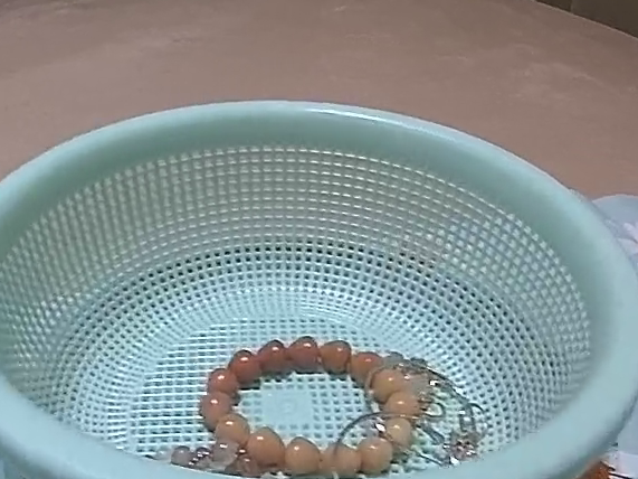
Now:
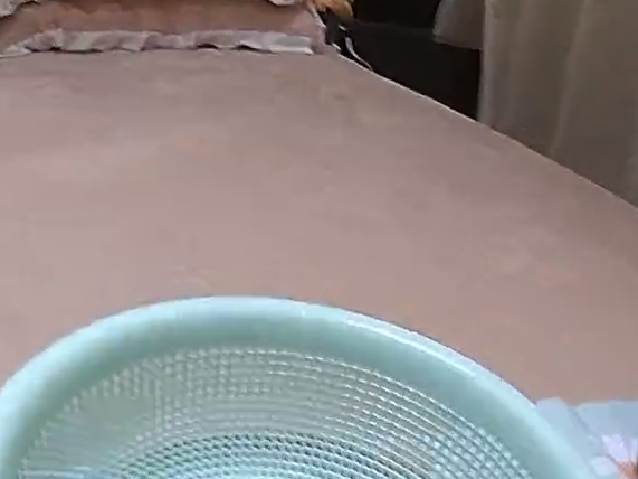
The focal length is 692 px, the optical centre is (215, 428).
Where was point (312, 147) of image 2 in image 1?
[316, 17]
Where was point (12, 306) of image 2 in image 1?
hidden
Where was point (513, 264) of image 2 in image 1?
[524, 92]
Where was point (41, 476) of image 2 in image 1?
[32, 278]
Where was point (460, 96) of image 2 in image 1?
out of view
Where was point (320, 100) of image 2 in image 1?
out of view
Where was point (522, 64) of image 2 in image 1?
out of view
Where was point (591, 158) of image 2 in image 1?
[615, 17]
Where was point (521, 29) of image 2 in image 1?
out of view
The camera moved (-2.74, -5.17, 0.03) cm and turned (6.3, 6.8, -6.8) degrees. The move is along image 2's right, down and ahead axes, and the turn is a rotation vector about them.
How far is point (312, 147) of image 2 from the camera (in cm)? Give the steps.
In image 1: (316, 17)
Lens distortion: too large to triangulate
Depth by eye ≈ 68.1 cm
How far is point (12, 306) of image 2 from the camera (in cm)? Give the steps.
In image 1: hidden, so can't triangulate
Depth by eye ≈ 39.2 cm
